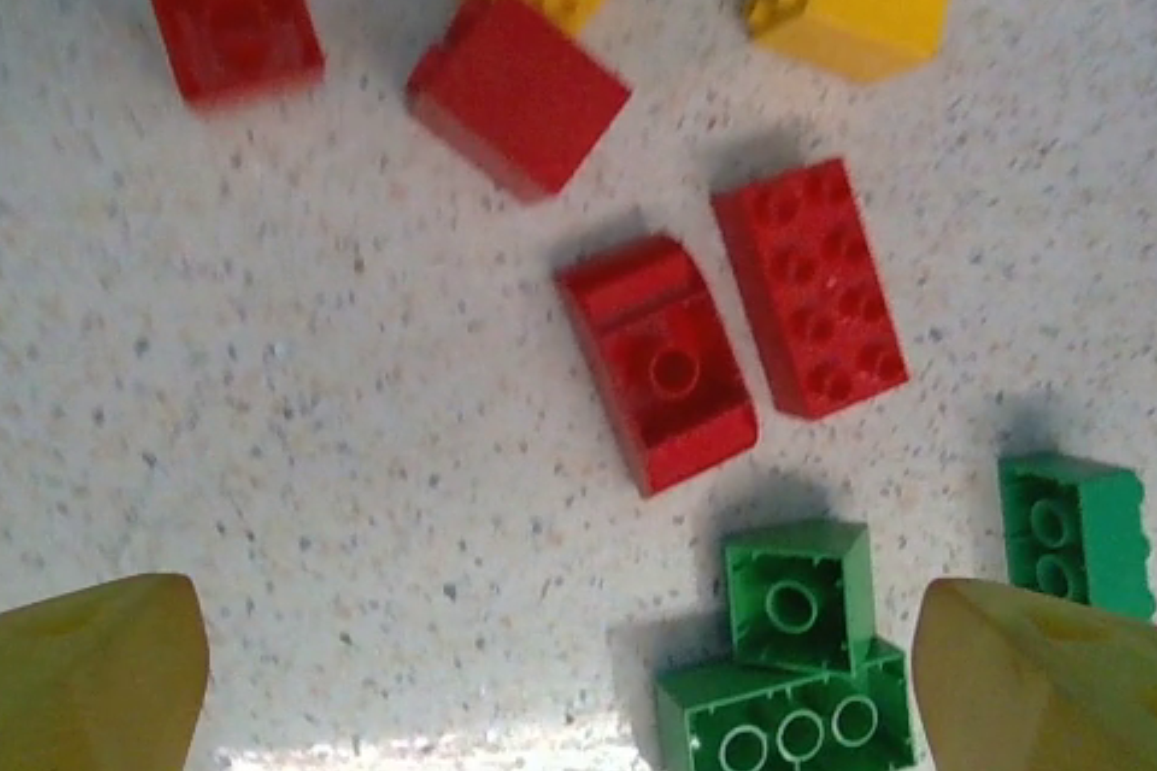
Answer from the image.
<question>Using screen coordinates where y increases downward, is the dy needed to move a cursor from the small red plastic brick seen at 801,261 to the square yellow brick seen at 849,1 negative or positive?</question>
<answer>Negative.</answer>
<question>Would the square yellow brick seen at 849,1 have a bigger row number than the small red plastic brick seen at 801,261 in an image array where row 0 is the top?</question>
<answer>No.</answer>
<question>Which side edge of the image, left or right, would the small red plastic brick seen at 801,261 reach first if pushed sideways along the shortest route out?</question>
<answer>Right.</answer>
